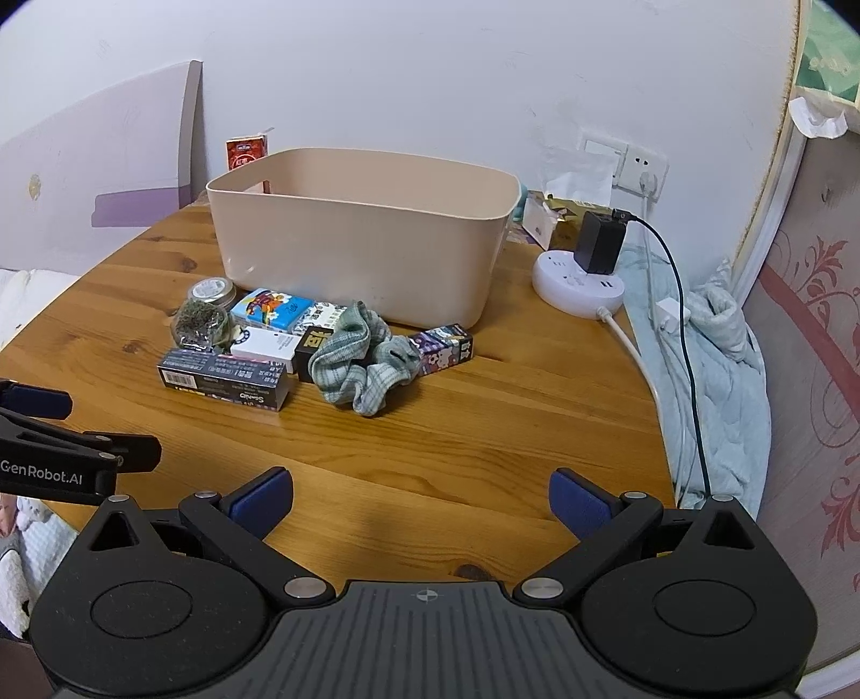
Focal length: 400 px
the small purple carton at x=443, y=347 width (real): 3 centimeters.
nearer the camera, the pale blanket at x=721, y=366 or the green checked cloth at x=360, y=366: The green checked cloth.
the beige plastic bin at x=360, y=248 observed depth: 30 centimeters.
the black charger at x=601, y=242 vs the small purple carton at x=443, y=347 closest: The small purple carton.
point-to-point distance the green checked cloth at x=360, y=366–the white power strip at x=578, y=280: 27 centimeters.
range the long black box at x=226, y=385 to the small purple carton at x=443, y=347: 17 centimeters.
